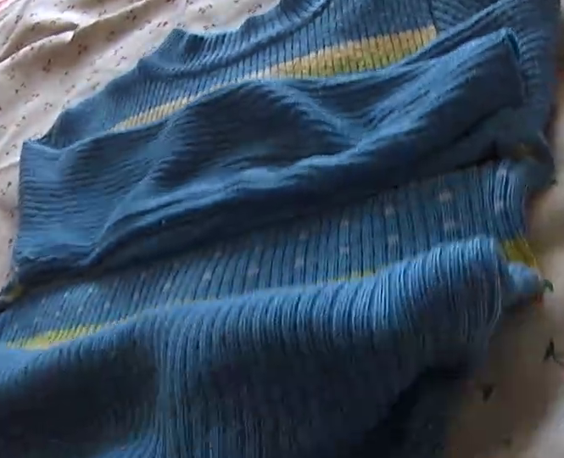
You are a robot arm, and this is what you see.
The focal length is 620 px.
I want to know how far the spot at pixel column 511, row 92 is from the spot at pixel column 421, row 400. [millimetres]
Answer: 129
I want to know how far the spot at pixel column 357, row 371 is from the spot at pixel column 462, row 84. [millimetres]
Answer: 128
I want to know how far the spot at pixel column 390, row 341 is from the spot at pixel column 559, row 340. [millimetres]
Answer: 62
